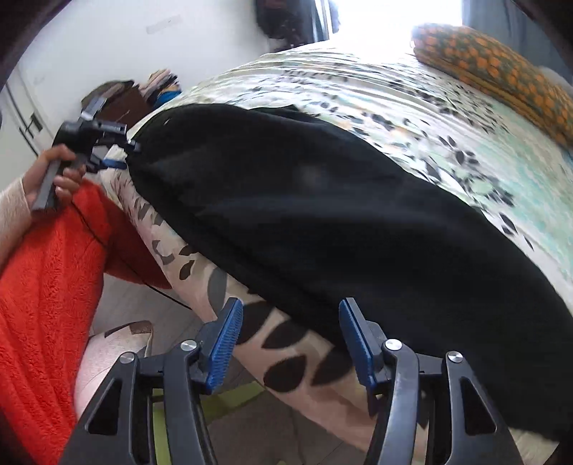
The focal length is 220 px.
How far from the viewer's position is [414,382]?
53 millimetres

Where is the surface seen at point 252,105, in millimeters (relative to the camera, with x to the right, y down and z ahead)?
(-83, -313, 413)

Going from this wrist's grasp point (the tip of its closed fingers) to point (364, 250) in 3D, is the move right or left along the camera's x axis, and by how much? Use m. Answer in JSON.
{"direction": "right", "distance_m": 0.049}

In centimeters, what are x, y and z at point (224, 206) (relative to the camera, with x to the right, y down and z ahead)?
(-5.8, -3.5, 18.6)

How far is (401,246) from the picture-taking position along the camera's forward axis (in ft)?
0.45

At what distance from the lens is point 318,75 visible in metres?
0.49

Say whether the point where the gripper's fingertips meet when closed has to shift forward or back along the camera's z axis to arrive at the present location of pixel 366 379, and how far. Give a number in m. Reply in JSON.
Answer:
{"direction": "back", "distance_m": 0.061}

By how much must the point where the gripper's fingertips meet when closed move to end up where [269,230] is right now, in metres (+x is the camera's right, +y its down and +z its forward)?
(-0.016, -0.048, 0.035)

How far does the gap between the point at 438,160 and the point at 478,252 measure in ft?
0.71

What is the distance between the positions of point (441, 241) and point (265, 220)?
13.5cm

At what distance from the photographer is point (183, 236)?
225 mm

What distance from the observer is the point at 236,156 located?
223 mm

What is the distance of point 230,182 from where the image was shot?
0.20 meters

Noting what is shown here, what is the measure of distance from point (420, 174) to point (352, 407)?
277mm

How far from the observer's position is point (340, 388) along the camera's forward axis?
139 millimetres

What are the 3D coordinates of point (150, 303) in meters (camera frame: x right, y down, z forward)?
(-0.571, 0.234, 0.750)

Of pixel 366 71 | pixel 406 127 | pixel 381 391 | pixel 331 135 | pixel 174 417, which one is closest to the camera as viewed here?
pixel 174 417

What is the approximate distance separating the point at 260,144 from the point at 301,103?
243mm

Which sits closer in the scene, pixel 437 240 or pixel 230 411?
pixel 437 240

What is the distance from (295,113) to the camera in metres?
0.28

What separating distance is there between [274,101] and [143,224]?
0.36 m

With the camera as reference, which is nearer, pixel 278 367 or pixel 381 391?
pixel 381 391

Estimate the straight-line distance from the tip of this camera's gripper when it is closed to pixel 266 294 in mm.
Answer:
50

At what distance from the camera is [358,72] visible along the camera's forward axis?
0.50 meters

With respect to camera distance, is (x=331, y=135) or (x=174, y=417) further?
(x=331, y=135)

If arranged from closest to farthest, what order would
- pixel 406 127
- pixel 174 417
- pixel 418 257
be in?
pixel 174 417 < pixel 418 257 < pixel 406 127

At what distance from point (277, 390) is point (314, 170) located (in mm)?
201
